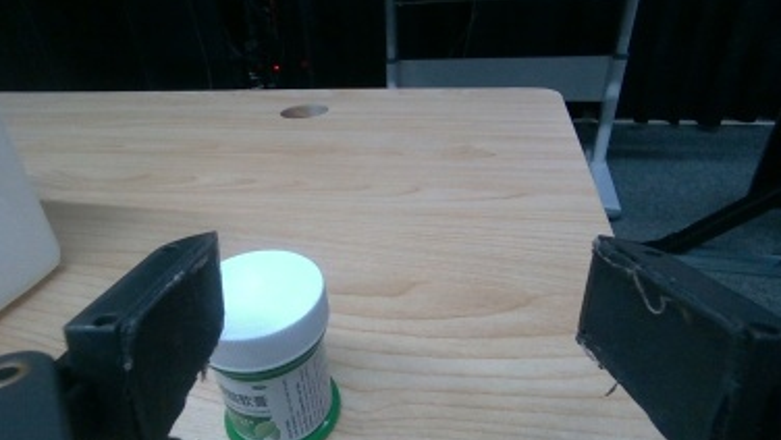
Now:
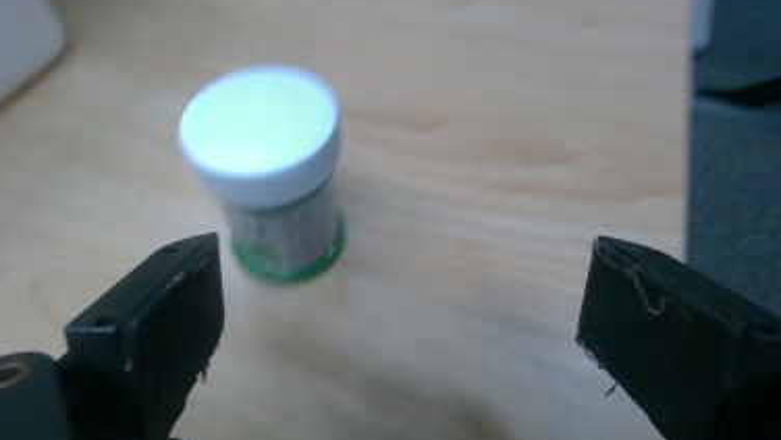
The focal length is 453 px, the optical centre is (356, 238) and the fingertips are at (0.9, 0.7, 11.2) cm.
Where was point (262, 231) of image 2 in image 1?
[260, 399]
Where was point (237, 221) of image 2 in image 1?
[234, 394]
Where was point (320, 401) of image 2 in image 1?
out of view
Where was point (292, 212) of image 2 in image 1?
[289, 373]
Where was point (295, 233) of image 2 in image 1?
[292, 398]
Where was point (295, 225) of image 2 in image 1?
[292, 388]
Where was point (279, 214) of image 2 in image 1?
[277, 379]
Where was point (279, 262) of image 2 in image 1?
[277, 434]
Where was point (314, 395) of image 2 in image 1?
out of view
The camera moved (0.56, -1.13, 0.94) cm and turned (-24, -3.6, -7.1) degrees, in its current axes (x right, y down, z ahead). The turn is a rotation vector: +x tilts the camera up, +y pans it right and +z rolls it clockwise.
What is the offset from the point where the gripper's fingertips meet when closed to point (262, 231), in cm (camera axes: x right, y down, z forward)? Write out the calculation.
Match in image 1: (260, 399)
Lens distortion: small
Corrected for the turn = (260, 399) rotated by (24, 3.6, 7.1) degrees = (287, 192)
Disparity in y = 192 - 231 = -39 px
Pixels from centre = 192 - 238 = -46 px
Depth = (focal length × move down - pixels from centre × move ahead) / disparity = (453 × (-1.13) - (-46) × 0.94) / (-39) = (-511.89 - (-43.24)) / (-39) = -468.65 / (-39) = 12.0 cm
Right of the camera = (x - centre x) × depth / focal length = (262 - 356) × 12.0 / 453 = -2.5 cm
Down from the camera = (y - centre y) × depth / focal length = (231 - 238) × 12.0 / 453 = -0.2 cm
Offset = (right, down, depth) - fingertips = (-2.5, -0.2, 12.0) - (0.9, 0.7, 11.2) = (-3.4, -0.9, 0.8) cm
Between the fingers? maybe
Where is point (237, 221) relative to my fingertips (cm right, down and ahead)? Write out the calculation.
Match in image 1: (234, 394)
Lens distortion: small
Corrected for the turn = (234, 394) rotated by (24, 3.6, 7.1) degrees = (263, 185)
Disparity in y = 185 - 221 = -36 px
Pixels from centre = 185 - 238 = -53 px
Depth = (focal length × move down - pixels from centre × move ahead) / disparity = (453 × (-1.13) - (-53) × 0.94) / (-36) = (-511.89 - (-49.82)) / (-36) = -462.07 / (-36) = 12.8 cm
Right of the camera = (x - centre x) × depth / focal length = (237 - 356) × 12.8 / 453 = -3.4 cm
Down from the camera = (y - centre y) × depth / focal length = (221 - 238) × 12.8 / 453 = -0.5 cm
Offset = (right, down, depth) - fingertips = (-3.4, -0.5, 12.8) - (0.9, 0.7, 11.2) = (-4.3, -1.2, 1.6) cm
Between the fingers? no
